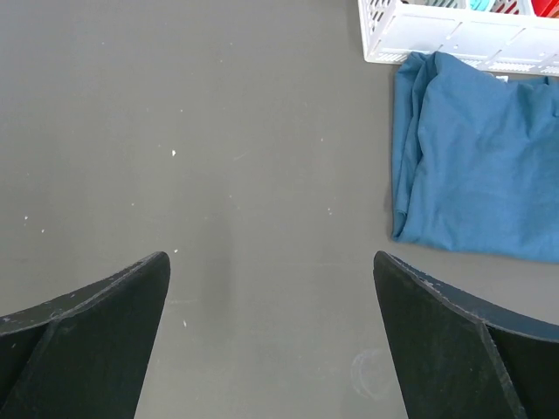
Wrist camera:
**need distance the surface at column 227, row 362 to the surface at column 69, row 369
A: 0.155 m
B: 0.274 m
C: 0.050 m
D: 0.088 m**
B: 0.274 m

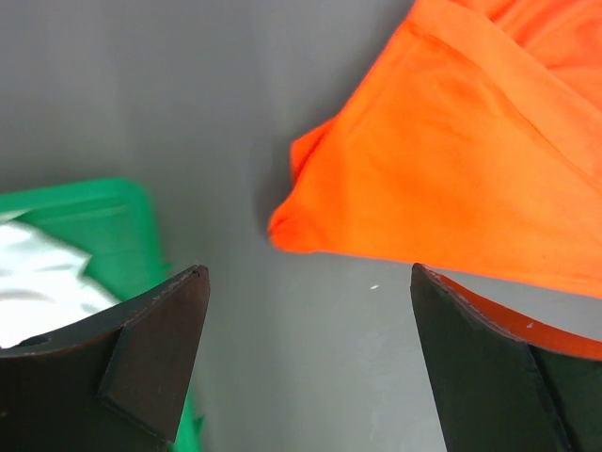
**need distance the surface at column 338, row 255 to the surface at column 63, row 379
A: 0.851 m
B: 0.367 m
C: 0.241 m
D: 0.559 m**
C: 0.241 m

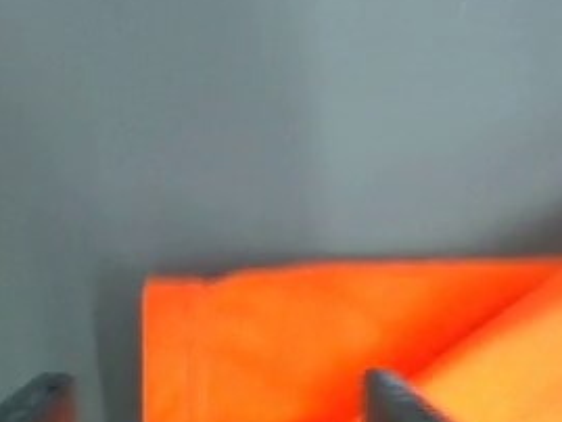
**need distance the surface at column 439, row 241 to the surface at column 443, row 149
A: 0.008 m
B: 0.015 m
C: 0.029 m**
C: 0.029 m

